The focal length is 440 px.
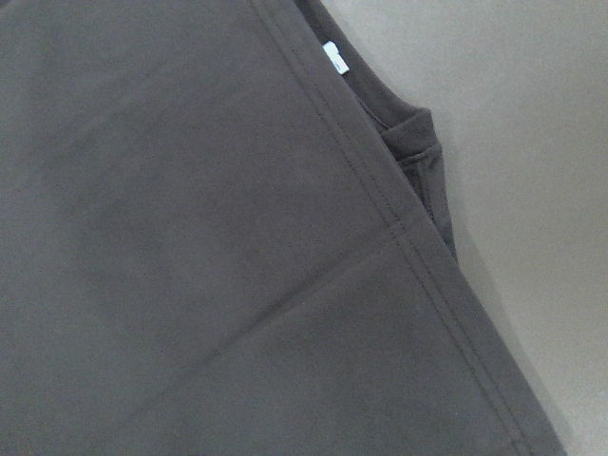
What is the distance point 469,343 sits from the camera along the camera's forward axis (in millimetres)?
226

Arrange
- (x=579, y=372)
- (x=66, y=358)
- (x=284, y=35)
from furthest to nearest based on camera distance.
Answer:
(x=66, y=358) > (x=284, y=35) > (x=579, y=372)

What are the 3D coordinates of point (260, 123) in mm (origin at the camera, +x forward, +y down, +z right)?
(247, -58, -25)

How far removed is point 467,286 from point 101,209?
0.714 feet

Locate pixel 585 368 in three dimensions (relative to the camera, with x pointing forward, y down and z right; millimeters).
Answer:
(216, 70, 138)

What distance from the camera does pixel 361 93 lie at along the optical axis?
9.32 inches

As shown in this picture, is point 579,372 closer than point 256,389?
Yes

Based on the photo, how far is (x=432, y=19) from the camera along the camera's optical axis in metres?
0.231

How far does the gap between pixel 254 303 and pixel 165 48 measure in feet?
0.521

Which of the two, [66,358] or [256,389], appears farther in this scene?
[66,358]

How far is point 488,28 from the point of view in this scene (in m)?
0.226

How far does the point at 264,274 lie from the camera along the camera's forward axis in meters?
0.247

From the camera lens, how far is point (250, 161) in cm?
24.9

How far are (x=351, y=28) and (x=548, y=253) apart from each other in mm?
156

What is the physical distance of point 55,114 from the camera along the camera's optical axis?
10.88 inches

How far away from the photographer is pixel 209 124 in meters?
0.254

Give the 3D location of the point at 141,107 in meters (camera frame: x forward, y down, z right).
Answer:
(0.264, -0.071, -0.099)

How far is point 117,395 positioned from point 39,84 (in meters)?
0.202

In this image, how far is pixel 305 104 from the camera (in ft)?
0.796

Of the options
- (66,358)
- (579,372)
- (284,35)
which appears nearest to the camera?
(579,372)

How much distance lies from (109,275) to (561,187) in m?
0.257

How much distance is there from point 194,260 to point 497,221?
0.549ft

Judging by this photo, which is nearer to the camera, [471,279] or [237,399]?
[471,279]
